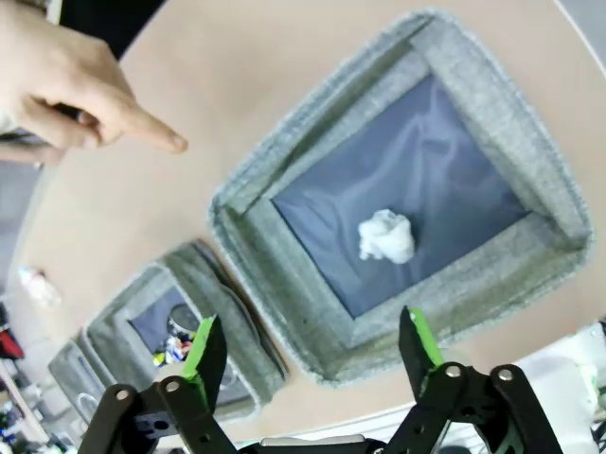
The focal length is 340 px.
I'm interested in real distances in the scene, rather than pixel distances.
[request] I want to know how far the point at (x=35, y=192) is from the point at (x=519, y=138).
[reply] 122 inches
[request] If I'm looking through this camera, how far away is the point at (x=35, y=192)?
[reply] 88 inches
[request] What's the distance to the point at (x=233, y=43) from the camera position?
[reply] 14 inches
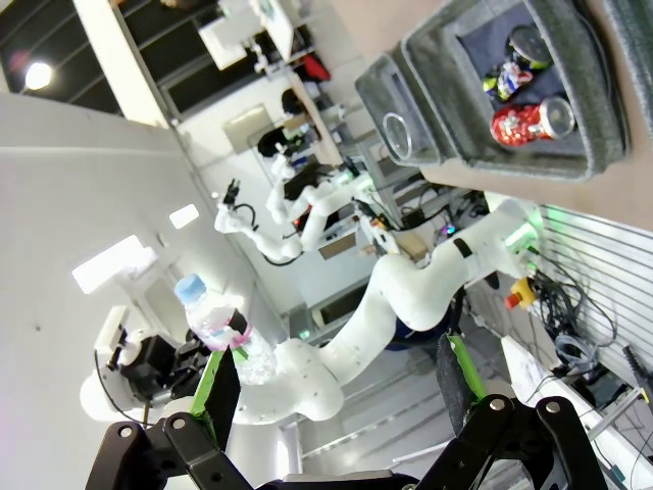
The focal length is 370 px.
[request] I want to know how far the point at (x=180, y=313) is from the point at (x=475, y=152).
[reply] 116 inches
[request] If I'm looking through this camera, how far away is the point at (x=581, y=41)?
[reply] 9 inches
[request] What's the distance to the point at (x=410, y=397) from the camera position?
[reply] 145 inches
